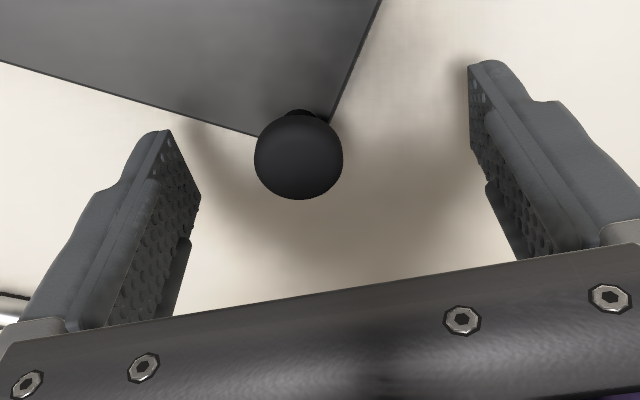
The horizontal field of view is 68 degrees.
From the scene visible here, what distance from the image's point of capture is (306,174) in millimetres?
148

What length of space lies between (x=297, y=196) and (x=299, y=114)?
2.6 cm

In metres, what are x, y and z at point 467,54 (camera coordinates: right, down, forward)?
(0.051, -0.051, 0.166)

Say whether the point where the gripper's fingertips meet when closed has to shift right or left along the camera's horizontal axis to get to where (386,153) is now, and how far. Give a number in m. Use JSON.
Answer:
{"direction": "right", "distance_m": 0.026}

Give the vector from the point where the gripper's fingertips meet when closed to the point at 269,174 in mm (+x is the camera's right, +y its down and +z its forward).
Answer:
(-16, 12, -5)

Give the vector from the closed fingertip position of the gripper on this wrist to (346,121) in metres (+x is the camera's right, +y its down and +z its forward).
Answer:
(0.009, -0.010, 0.030)

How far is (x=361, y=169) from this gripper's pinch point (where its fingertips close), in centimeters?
4.7

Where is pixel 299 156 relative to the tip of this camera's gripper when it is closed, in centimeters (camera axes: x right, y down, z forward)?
(-0.7, 0.7, -0.8)

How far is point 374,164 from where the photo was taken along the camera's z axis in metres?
0.19

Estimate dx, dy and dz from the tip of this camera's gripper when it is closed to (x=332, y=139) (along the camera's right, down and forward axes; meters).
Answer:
(0.003, 0.002, -0.009)

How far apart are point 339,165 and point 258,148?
0.083 ft

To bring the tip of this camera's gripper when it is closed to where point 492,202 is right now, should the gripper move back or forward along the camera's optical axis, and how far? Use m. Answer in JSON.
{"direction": "back", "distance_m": 0.026}

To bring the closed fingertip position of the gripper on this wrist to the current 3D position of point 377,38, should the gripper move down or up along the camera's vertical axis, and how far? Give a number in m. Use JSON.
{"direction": "up", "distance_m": 0.035}

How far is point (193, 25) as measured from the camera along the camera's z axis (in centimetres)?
14.5

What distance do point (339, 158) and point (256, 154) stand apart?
0.083 feet

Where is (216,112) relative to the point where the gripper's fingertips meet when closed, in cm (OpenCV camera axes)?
(-3.6, -1.0, 1.1)

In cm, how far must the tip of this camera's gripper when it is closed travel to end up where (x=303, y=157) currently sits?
1.2

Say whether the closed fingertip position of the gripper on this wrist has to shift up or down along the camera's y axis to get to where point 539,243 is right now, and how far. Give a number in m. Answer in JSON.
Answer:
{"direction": "down", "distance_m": 0.029}

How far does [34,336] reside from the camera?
0.286 ft

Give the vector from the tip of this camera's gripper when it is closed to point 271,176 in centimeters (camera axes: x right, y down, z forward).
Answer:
(-1.6, 1.3, -0.4)
